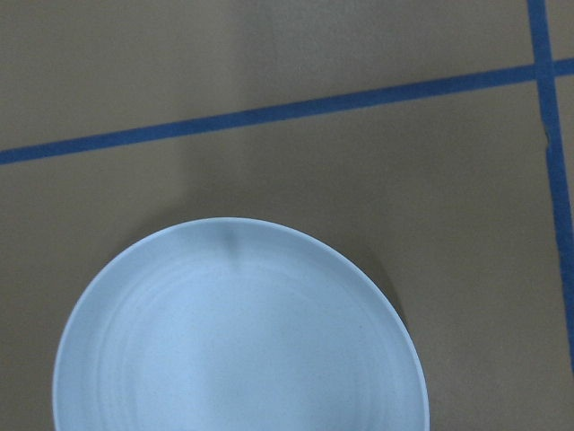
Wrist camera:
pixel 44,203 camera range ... 30 centimeters
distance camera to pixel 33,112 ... 30 centimeters
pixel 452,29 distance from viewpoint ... 26 centimeters
